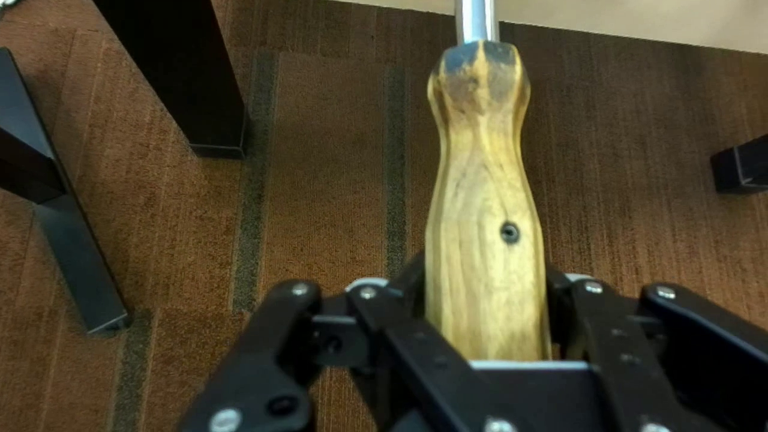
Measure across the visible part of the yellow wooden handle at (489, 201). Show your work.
True size ≈ 3.2 cm
Edge pixels: (430, 206), (532, 198)
Size in the image = √((532 - 430)² + (206 - 198)²) = 102 px
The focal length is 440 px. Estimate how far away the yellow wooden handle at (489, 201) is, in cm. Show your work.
Depth = focal length × true size / size in the image = 440 × 3.2 / 102 = 13.8 cm
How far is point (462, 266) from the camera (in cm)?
13.1
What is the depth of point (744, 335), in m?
0.103
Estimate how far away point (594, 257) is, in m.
1.077
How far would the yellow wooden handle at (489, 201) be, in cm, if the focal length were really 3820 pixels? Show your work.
Depth = focal length × true size / size in the image = 3820 × 3.2 / 102 = 119.8 cm
